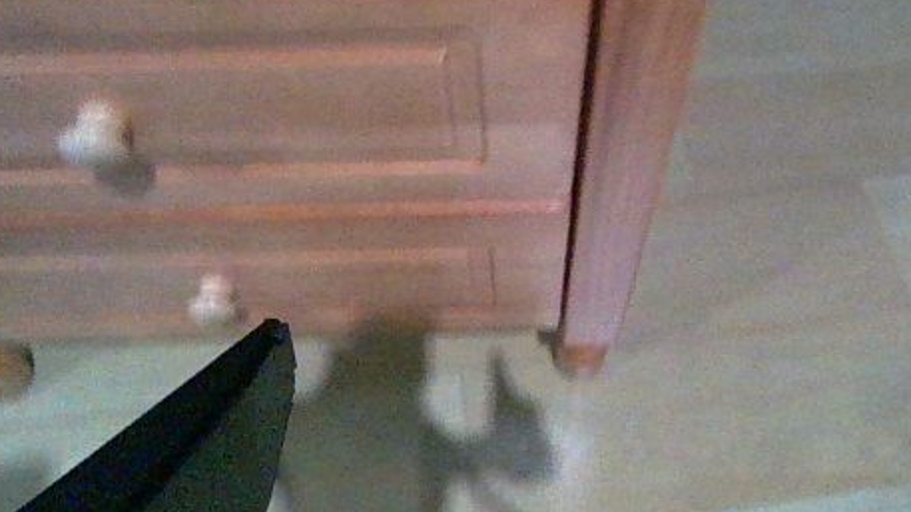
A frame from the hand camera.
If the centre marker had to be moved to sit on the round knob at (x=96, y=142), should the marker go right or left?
left
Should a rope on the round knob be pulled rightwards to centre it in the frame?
yes
